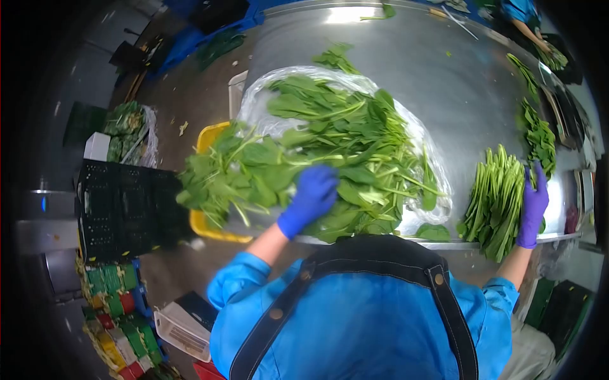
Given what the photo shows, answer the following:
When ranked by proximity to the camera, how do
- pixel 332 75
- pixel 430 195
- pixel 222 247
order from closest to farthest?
pixel 430 195, pixel 332 75, pixel 222 247

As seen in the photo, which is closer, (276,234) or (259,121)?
(276,234)

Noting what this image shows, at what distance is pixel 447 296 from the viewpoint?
182 millimetres

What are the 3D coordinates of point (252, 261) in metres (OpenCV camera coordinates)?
(-0.117, 0.113, 0.354)

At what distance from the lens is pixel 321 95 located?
0.511 m

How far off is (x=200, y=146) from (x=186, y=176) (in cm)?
17.6

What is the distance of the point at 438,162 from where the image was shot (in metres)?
0.450

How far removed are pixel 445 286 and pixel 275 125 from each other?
59.9cm

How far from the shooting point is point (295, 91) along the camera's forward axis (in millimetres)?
514

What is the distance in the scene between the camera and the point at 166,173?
116.5 centimetres

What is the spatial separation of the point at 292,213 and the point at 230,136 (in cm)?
35.3

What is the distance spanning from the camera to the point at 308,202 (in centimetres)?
38.0

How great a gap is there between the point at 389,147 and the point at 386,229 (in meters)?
0.219

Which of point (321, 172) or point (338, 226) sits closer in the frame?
point (321, 172)

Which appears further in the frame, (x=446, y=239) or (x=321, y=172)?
(x=446, y=239)

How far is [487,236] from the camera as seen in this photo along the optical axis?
368 mm

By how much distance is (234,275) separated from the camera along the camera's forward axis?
1.031 ft

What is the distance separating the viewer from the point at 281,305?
0.202 meters

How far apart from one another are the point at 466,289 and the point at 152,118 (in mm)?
2704

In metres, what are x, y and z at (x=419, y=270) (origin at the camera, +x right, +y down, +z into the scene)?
(0.142, 0.091, 0.224)

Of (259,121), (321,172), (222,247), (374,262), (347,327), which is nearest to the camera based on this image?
(347,327)

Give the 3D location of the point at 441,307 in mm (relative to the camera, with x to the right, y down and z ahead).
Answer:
(154, 126, 171)

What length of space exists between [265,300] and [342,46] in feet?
2.533
